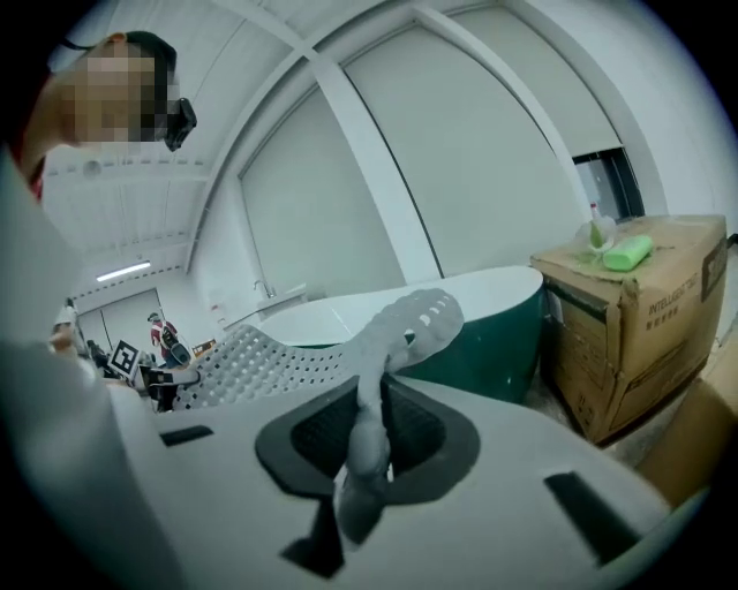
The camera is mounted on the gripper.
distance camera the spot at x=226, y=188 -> Roughly 166.2 centimetres
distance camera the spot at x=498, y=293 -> Roughly 64.9 centimetres
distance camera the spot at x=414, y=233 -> Roughly 92.6 centimetres
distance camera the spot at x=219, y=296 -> Roughly 214.0 centimetres
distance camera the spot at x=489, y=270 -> Roughly 74.6 centimetres
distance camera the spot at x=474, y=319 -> Roughly 35.7 centimetres
